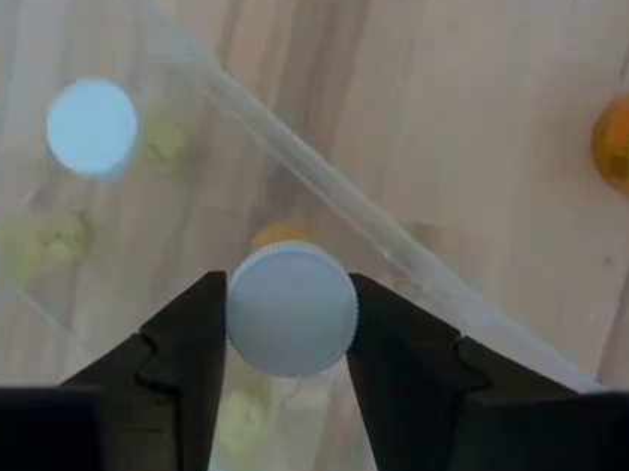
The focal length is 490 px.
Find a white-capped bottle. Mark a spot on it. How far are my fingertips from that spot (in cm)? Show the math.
Where the fingertips would meet: pixel (292, 302), depth ≈ 11.0 cm
White-capped bottle: pixel (290, 310), depth ≈ 10.0 cm
Ahead = object depth − fingertip depth = 10.0 − 11.0 = -1.0 cm
Right of the fingertips ≈ -0.1 cm
Down from the fingertips ≈ 0.0 cm
Distance = √(ahead² + right² + down²) = √((-1.0)² + (-0.1)² + 0.0²) = 1.0 cm
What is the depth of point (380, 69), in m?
0.182
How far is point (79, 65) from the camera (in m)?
0.198
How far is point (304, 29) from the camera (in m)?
0.185
